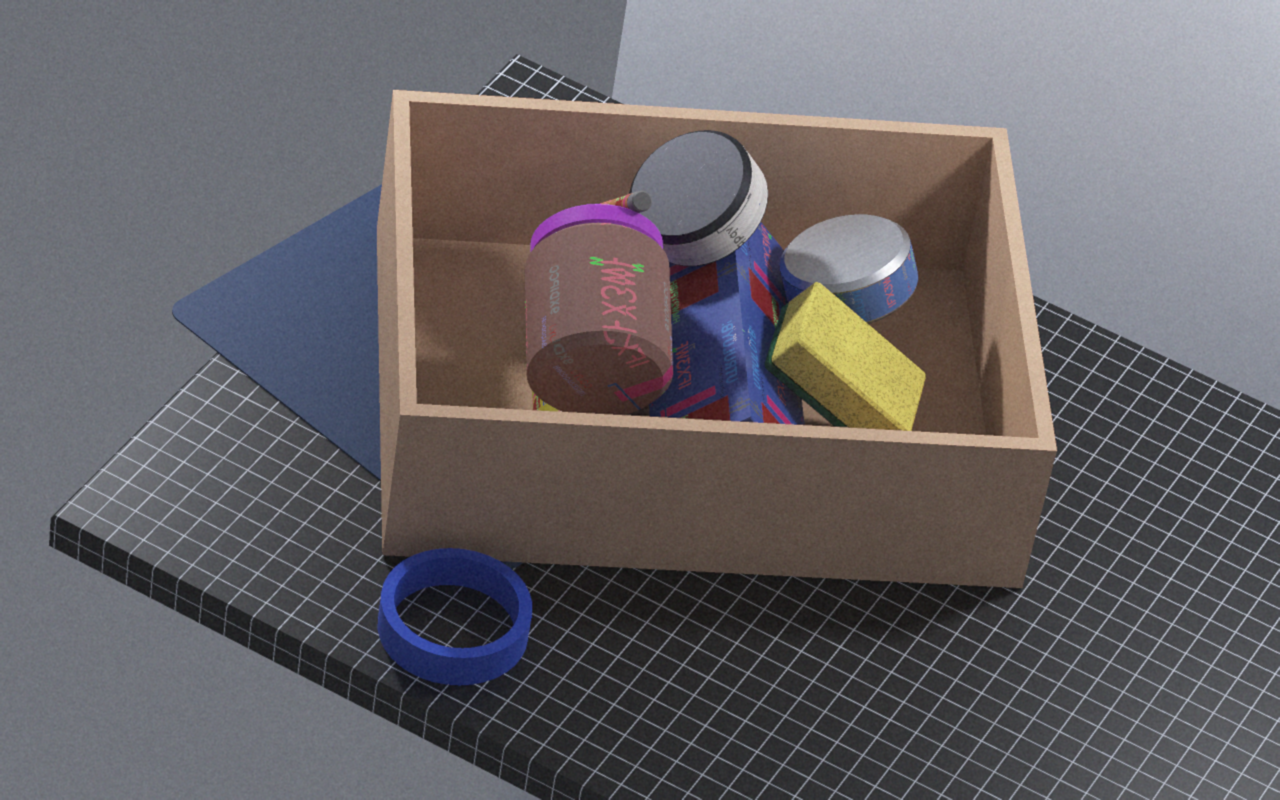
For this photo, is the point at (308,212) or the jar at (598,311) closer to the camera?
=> the jar at (598,311)
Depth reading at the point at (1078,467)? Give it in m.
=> 3.21 metres
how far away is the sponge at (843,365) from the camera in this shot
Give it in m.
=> 3.11 metres
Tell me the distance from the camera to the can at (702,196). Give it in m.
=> 3.15 metres
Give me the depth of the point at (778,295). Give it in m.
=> 3.20 metres
